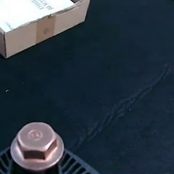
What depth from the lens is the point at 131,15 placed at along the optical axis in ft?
2.000

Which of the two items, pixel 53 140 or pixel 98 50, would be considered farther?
pixel 98 50

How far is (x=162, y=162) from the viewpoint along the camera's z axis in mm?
373

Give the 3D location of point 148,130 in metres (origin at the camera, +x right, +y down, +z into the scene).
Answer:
(0.093, 0.066, 0.406)

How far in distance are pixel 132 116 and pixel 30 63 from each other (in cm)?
20.2

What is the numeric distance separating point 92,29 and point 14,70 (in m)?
0.196

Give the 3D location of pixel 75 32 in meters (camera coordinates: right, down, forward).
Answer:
(-0.024, -0.112, 0.549)

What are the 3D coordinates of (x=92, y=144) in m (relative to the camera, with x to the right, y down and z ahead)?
(0.009, 0.085, 0.383)

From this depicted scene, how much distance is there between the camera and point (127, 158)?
1.224 ft

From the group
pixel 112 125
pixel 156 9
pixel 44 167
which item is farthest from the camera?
pixel 156 9

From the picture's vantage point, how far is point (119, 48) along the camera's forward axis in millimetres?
526

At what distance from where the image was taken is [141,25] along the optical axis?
58.6 centimetres

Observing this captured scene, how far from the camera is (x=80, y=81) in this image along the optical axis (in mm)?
453

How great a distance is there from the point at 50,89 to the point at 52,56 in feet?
0.273

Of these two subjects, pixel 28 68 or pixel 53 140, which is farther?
pixel 28 68

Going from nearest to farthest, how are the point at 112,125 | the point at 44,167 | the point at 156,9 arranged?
the point at 44,167, the point at 112,125, the point at 156,9

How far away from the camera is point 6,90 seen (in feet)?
1.400

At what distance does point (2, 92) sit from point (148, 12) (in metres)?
0.386

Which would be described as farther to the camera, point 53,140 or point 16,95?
point 16,95

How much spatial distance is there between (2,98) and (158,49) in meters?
0.312

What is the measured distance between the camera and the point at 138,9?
631mm

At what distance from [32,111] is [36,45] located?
0.542ft

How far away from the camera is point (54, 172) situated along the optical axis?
0.352 ft
